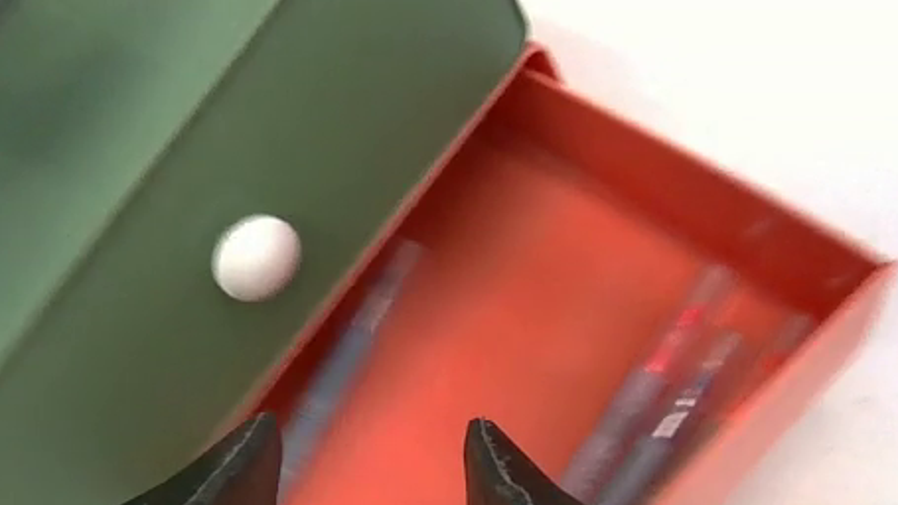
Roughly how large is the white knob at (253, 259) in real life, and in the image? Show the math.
Actual size ≈ 2.1 cm
Opposite edges: (223, 290), (289, 224)
Apparent size = √((289 - 223)² + (290 - 224)²) = 93 px
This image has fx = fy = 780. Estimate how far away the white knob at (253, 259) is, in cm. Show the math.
Depth = focal length · actual size / apparent size = 780 · 2.1 / 93 = 17.6 cm
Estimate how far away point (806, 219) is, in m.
0.19
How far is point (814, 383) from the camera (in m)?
0.20
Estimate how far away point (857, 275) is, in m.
0.19
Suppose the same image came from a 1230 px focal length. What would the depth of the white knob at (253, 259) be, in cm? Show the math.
Depth = focal length · actual size / apparent size = 1230 · 2.1 / 93 = 27.8 cm
